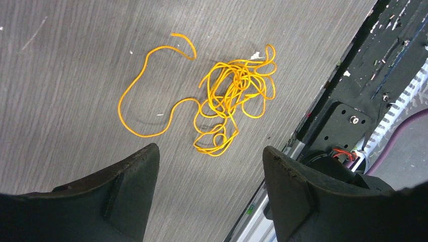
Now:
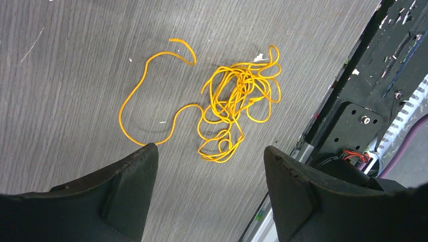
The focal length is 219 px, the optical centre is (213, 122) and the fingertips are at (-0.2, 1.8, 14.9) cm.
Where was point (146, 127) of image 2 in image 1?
[144, 119]
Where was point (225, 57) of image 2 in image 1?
[223, 53]
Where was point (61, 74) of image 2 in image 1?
[62, 64]
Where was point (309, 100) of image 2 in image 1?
[301, 98]
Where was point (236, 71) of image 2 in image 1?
[233, 68]
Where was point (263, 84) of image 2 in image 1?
[258, 81]
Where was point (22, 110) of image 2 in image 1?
[22, 97]
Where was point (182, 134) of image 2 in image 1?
[179, 127]
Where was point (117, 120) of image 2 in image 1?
[116, 111]
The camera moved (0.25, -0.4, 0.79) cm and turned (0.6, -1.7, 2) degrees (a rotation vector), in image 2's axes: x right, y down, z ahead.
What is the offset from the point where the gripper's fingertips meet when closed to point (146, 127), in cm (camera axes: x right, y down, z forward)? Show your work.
Match in image 1: (144, 119)
Lens distortion: small
With the camera's turn undone = (144, 119) rotated by (-0.6, 1.7, -2) degrees = (151, 124)
Disparity in x = 151 − 146 = 5 px, too small to triangulate
Depth by eye ≈ 23.1 cm
Right of the camera = (x − centre x) × depth ÷ focal length = (146 − 213) × 23.1 ÷ 219 = -7.1 cm
Down from the camera = (y − centre y) × depth ÷ focal length = (127 − 122) × 23.1 ÷ 219 = 0.5 cm
From the fingertips = (right, down, depth) − fingertips = (-7.1, 0.5, 23.1) − (-0.2, 1.8, 14.9) = (-6.9, -1.3, 8.2) cm
Would closing now pinch that exact spot? no
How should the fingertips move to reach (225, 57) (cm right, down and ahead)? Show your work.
Match in image 1: (223, 53)
Lens distortion: small
With the camera's turn undone = (223, 53) rotated by (-0.6, 1.7, -2) degrees = (227, 55)
Disparity in x = 227 − 225 = 2 px, too small to triangulate
Depth by eye ≈ 22.0 cm
Right of the camera = (x − centre x) × depth ÷ focal length = (225 − 213) × 22.0 ÷ 219 = 1.2 cm
Down from the camera = (y − centre y) × depth ÷ focal length = (57 − 122) × 22.0 ÷ 219 = -6.5 cm
From the fingertips = (right, down, depth) − fingertips = (1.2, -6.5, 22.0) − (-0.2, 1.8, 14.9) = (1.4, -8.3, 7.1) cm
Would closing now pinch that exact spot? no
